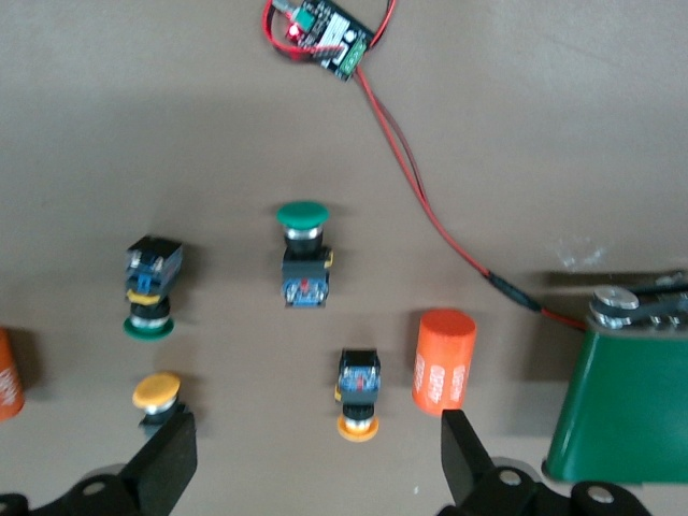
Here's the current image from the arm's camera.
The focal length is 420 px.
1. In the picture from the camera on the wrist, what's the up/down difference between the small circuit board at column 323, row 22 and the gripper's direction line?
Up: 8.1 inches
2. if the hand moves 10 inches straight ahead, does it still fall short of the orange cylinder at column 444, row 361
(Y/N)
N
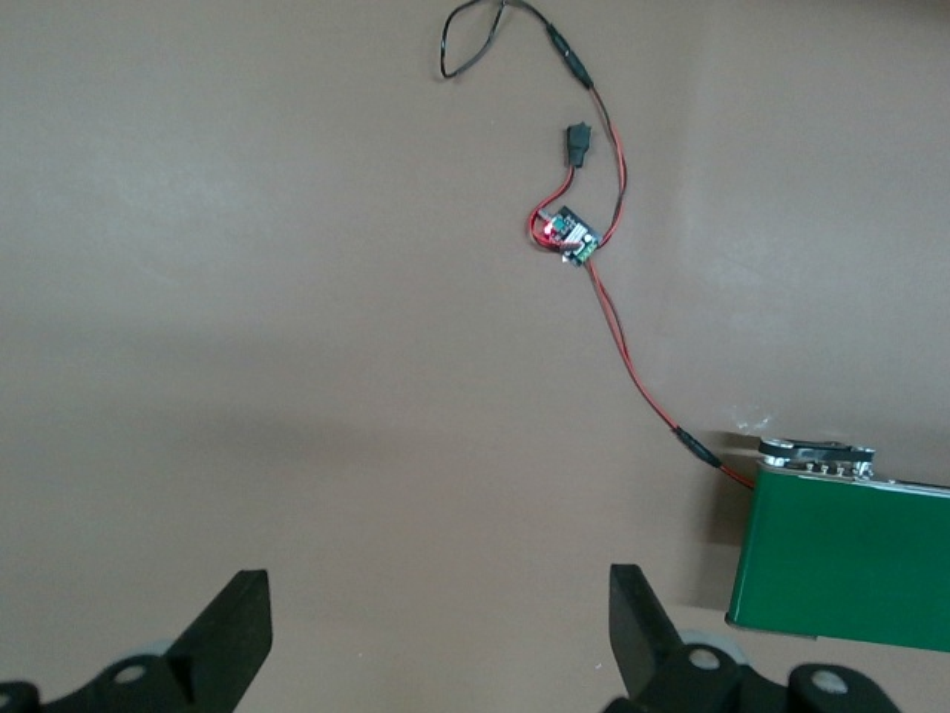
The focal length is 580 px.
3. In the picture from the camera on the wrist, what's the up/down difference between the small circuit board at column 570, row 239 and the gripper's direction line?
Up: 5.7 inches
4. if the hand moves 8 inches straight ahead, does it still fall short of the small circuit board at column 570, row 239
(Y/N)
Y
